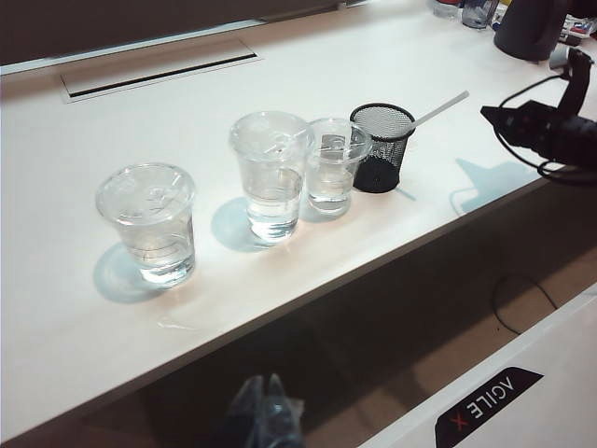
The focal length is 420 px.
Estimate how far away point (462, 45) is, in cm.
101.2
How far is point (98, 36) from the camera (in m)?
0.857
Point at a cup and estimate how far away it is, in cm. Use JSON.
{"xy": [145, 200], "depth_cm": 42.9}
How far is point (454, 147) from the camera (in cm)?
72.6
